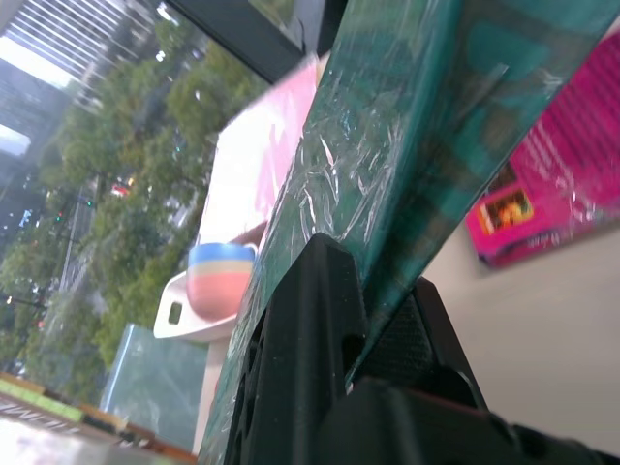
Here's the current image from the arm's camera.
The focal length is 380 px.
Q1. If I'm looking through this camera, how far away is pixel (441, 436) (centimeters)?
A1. 4.6 cm, roughly.

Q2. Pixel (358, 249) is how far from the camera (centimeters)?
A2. Looks like 8.6 cm.

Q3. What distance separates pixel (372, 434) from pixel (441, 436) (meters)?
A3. Estimated: 0.008 m.

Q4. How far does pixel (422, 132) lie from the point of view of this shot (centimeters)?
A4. 8.6 cm.

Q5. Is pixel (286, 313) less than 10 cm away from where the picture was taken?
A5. Yes.

